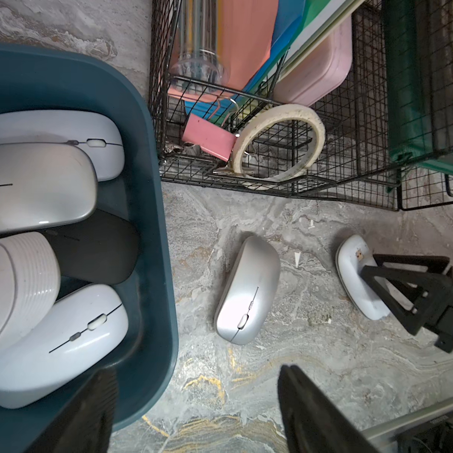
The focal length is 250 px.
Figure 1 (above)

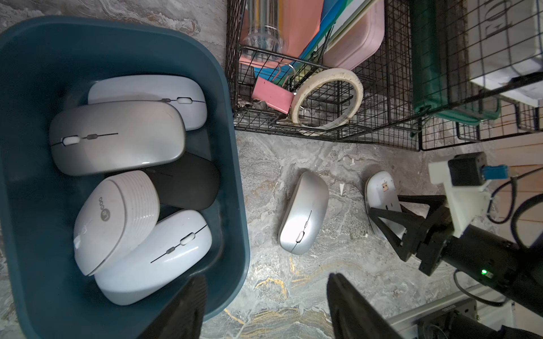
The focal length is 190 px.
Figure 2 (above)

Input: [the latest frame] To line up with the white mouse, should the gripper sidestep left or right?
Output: Left
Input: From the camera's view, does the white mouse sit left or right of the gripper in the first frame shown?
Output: Left
